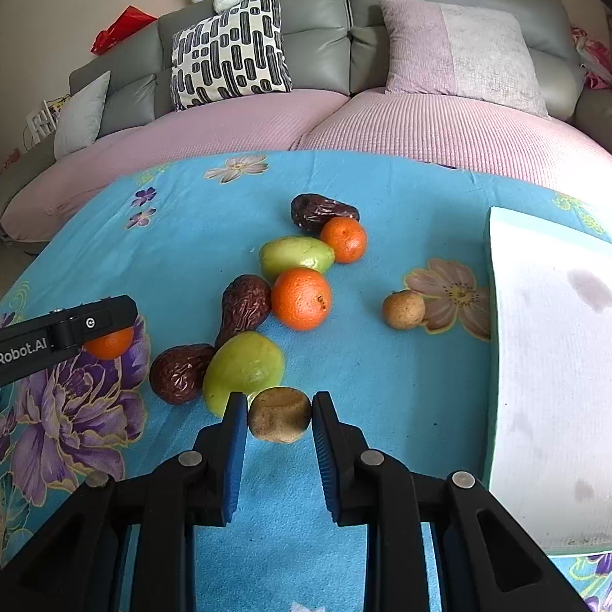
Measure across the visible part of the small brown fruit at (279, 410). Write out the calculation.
Real span ≈ 2.3 cm
Opposite edges: (275, 443), (283, 387)
Apparent span = √((283 − 275)² + (443 − 387)²) = 57 px
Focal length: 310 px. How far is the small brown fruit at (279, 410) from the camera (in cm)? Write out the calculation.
Depth = focal length × real span / apparent span = 310 × 2.3 / 57 = 12.5 cm
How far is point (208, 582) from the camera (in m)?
0.111
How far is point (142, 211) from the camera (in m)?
0.352
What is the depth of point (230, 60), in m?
0.617
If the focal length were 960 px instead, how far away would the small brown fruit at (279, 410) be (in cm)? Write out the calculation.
Depth = focal length × real span / apparent span = 960 × 2.3 / 57 = 38.7 cm
